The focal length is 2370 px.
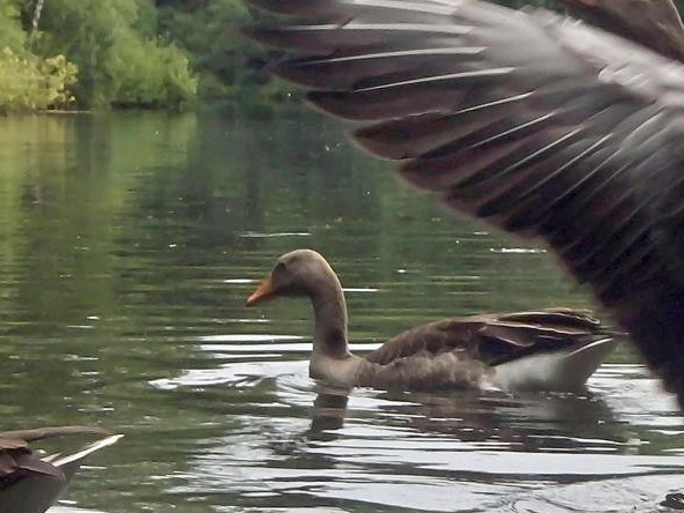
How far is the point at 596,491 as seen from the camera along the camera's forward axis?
8.01 m

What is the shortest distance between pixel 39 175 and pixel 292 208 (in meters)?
6.01

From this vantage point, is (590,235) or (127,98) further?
(127,98)

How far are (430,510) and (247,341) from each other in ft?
17.7

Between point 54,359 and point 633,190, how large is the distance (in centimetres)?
597

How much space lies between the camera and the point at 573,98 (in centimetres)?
607

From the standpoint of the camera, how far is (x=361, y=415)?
33.4 ft

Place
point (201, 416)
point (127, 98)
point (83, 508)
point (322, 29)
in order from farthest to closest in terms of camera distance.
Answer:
point (127, 98) > point (201, 416) > point (83, 508) > point (322, 29)

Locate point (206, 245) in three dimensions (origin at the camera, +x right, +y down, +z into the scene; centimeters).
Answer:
(-111, -9, 1930)

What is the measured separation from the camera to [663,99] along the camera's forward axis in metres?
6.04

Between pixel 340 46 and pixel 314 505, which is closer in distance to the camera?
pixel 340 46

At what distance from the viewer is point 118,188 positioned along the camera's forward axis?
90.6 feet

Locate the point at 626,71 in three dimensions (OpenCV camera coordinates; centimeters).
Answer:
(72, -47, 609)

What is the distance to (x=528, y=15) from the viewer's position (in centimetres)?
619

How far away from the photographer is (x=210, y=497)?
7.84 meters

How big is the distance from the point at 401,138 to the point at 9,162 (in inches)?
1123

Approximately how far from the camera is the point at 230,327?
1351 cm

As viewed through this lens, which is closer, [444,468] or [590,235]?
[590,235]

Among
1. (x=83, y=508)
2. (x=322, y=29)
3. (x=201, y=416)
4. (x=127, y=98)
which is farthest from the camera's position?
(x=127, y=98)

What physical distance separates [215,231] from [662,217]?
49.3ft

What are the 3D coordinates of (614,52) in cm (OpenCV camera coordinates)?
(70, -52, 615)

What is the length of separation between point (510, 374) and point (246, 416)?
1509mm

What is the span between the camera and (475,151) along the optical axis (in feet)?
19.7
